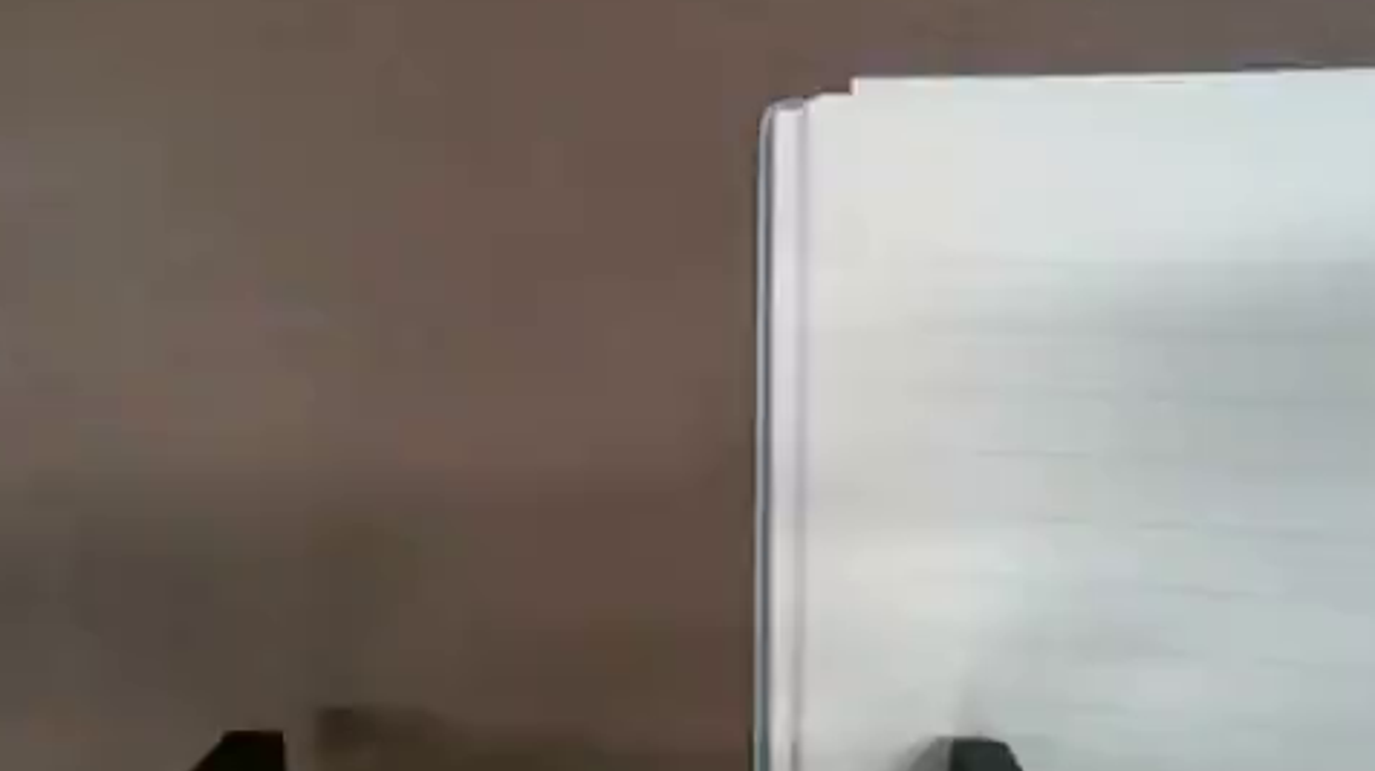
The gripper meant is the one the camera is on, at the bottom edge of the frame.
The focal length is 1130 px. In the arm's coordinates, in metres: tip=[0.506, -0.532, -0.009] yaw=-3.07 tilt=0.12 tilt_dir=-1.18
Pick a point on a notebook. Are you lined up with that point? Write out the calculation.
Notebook: at (1180, 394)
Where the gripper would land: (621, 751)
Gap right in the image ≈ 0.072 m
Gap up in the image ≈ 0.049 m
Image right, in the arm's axes = (cos(yaw), sin(yaw)) = (cos(-3.07), sin(-3.07)) = (-0.997, -0.072)
Image up, in the arm's axes = (-sin(yaw), cos(yaw)) = (0.072, -0.997)
Move = gap right × image right + gap up × image up = 0.072 × (-0.997, -0.072) + 0.049 × (0.072, -0.997) = (-0.068, -0.054) m
New position = tip + move = (0.506, -0.532) + (-0.068, -0.054) = (0.438, -0.586) m
Length of the move = √((-0.068)² + (-0.054)²) = 0.087 m
Lined up (within 0.02 m)? 0.087 ≥ 0.02, so no
